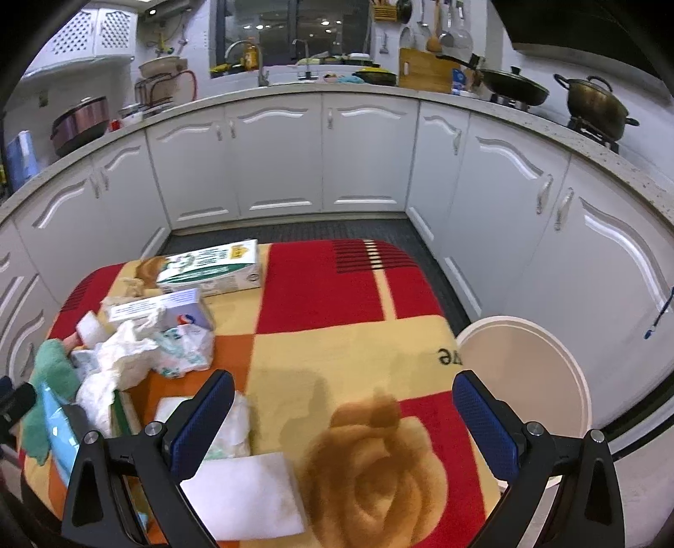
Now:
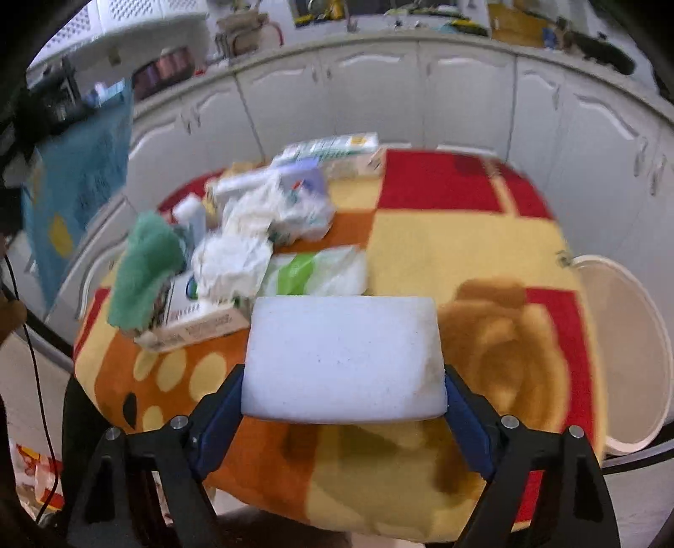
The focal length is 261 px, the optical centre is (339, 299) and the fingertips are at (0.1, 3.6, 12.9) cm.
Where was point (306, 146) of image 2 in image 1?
[190, 259]
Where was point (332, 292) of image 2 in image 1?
[219, 448]
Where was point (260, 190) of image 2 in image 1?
[142, 328]
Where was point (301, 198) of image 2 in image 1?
[181, 335]
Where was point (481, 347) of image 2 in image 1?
[354, 470]
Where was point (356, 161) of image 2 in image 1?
[235, 276]
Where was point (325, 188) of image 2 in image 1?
[205, 317]
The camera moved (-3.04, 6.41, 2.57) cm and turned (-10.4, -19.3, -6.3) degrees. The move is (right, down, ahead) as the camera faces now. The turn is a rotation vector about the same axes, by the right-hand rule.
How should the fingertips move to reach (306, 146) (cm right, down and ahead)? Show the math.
Same point in image 1: (190, 259)
Lens distortion: too large to triangulate
Depth by eye ≈ 25.7 cm
Right of the camera ≈ -3.7 cm
Down from the camera ≈ -17.4 cm
From the fingertips = (right, down, depth) − fingertips = (-3.7, -17.4, 25.7) − (0.1, 3.6, 12.9) = (-3.8, -21.0, 12.8) cm
Would closing now pinch that exact spot? no
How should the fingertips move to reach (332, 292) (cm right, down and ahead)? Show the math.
Same point in image 1: (219, 448)
Lens distortion: too large to triangulate
Depth by eye ≈ 15.5 cm
Right of the camera = (x − centre x) × depth / focal length = (332 − 339) × 15.5 / 261 = -0.4 cm
Down from the camera = (y − centre y) × depth / focal length = (292 − 299) × 15.5 / 261 = -0.4 cm
From the fingertips = (right, down, depth) − fingertips = (-0.4, -0.4, 15.5) − (0.1, 3.6, 12.9) = (-0.5, -4.0, 2.6) cm
Would closing now pinch that exact spot? no
